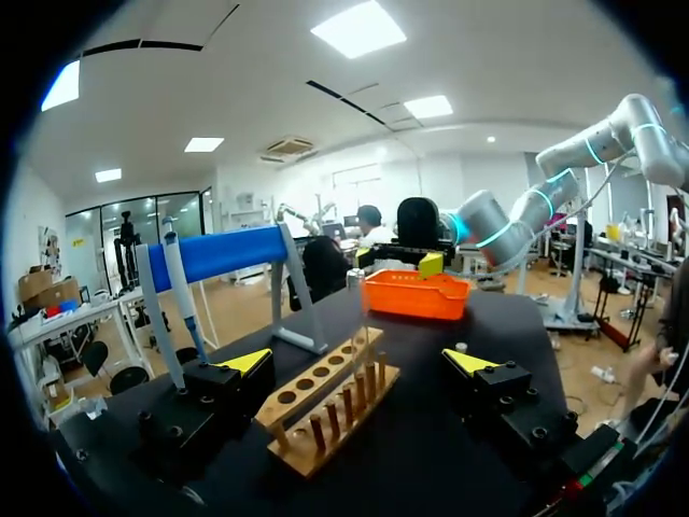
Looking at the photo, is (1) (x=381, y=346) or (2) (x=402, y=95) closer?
(1) (x=381, y=346)

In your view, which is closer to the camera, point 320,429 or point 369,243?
point 320,429

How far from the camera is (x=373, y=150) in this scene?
4410 mm

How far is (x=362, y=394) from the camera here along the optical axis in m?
0.273

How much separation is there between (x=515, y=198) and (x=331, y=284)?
15.327 feet

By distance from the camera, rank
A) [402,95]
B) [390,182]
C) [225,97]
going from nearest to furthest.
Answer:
[225,97] < [402,95] < [390,182]

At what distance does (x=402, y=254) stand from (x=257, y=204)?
5076mm

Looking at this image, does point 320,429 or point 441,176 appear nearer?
point 320,429

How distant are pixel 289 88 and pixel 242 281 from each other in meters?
3.580

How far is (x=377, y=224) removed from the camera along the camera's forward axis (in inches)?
83.18

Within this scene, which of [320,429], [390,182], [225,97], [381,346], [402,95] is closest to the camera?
[320,429]

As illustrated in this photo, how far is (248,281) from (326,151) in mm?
3110

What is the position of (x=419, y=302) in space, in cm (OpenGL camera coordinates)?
(16.4, -8.4, -57.3)

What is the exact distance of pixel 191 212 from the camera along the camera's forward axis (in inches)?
180.16

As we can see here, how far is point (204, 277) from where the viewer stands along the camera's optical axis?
0.964ft

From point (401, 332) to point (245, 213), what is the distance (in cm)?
486.1

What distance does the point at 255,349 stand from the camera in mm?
468

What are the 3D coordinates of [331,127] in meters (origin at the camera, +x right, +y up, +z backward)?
(-0.405, 2.326, -3.214)

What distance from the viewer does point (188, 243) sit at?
278 millimetres

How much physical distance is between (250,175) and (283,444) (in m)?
5.450

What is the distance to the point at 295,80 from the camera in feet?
5.710

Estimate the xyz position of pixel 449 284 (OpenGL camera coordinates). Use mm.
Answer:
(282, -46, -649)

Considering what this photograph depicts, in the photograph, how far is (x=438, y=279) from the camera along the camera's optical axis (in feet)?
2.187
